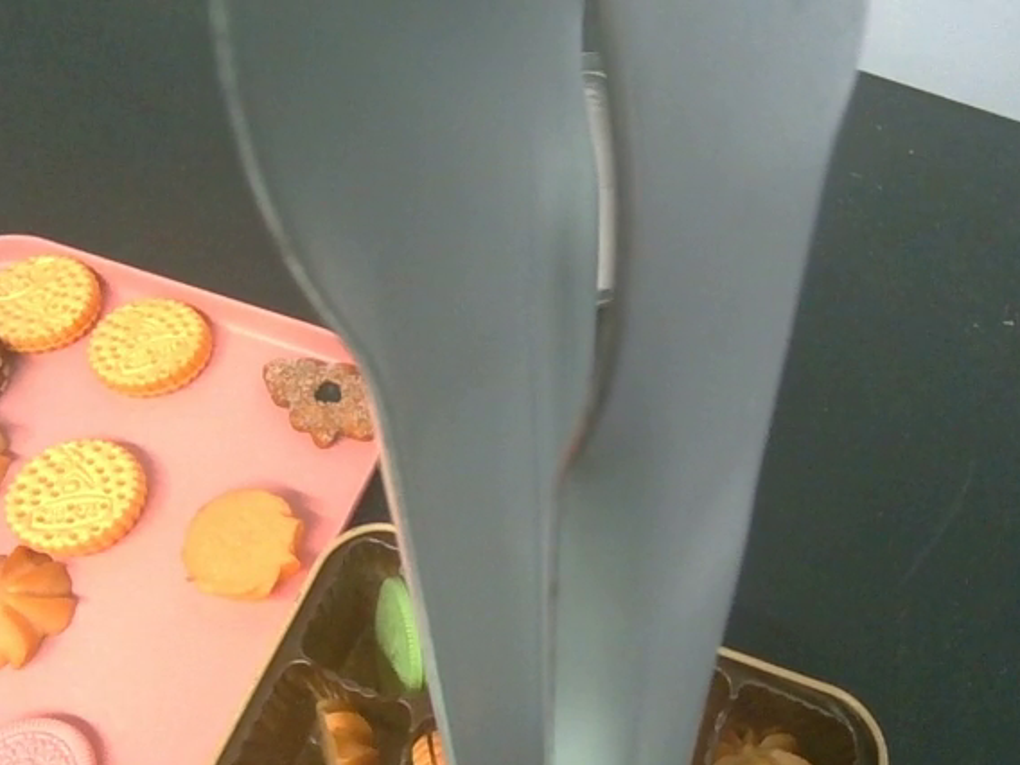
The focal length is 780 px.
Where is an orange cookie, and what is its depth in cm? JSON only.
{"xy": [78, 489], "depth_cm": 28.8}
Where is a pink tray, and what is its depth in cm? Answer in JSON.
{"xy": [151, 668], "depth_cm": 26.7}
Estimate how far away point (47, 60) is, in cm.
43.0
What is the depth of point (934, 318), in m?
0.394
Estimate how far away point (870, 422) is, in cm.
35.5
